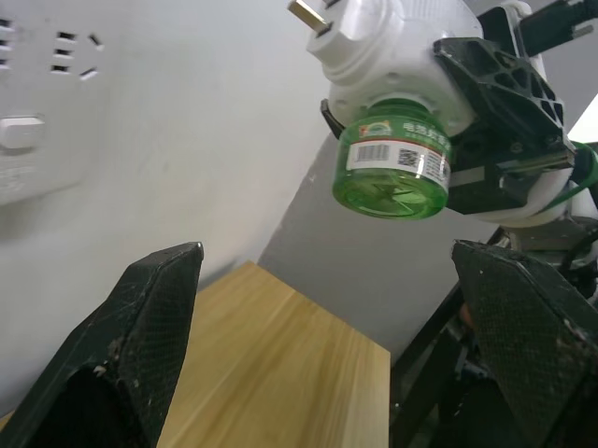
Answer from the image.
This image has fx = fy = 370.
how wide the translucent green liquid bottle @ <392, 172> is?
The translucent green liquid bottle @ <392, 172> has a width of 3.7 cm.
